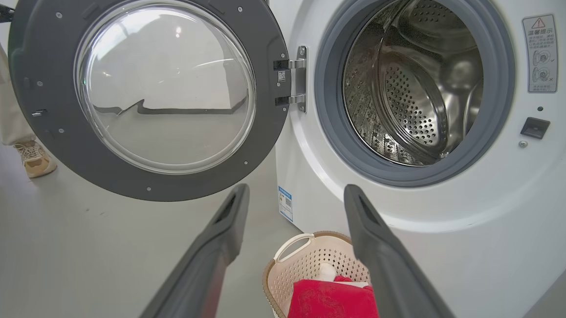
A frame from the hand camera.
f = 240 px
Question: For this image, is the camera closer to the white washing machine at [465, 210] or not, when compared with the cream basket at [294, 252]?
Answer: yep

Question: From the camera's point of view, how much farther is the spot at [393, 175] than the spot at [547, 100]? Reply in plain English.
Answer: Around 7.5 inches deeper.

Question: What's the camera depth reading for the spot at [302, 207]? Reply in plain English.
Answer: 26.4 inches or so.

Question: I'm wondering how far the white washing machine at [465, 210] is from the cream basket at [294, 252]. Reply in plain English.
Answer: roughly 13.0 inches

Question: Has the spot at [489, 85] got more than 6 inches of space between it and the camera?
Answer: yep

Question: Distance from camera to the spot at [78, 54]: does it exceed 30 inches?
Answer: nope

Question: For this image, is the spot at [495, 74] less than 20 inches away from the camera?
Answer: yep

